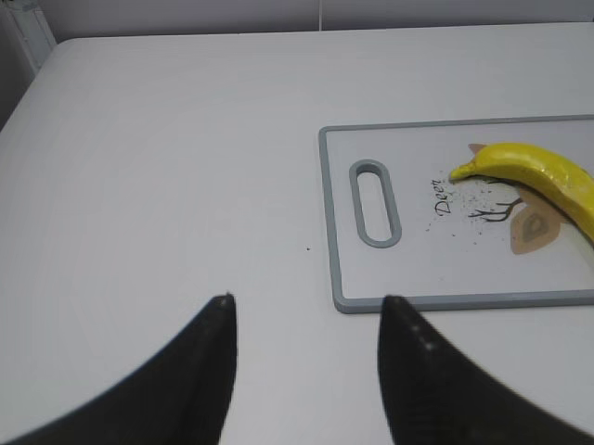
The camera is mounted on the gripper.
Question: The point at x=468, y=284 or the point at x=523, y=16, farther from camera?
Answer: the point at x=523, y=16

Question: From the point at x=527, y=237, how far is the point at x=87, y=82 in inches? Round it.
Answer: 22 in

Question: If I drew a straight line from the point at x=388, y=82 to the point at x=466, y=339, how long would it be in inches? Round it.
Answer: 14 in

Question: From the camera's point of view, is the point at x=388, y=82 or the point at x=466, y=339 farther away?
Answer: the point at x=388, y=82

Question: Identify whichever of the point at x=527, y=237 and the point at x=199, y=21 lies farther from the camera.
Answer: the point at x=199, y=21

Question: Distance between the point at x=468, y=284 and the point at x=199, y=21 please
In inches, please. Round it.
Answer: 21 in

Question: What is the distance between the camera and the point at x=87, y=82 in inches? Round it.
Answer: 24 in

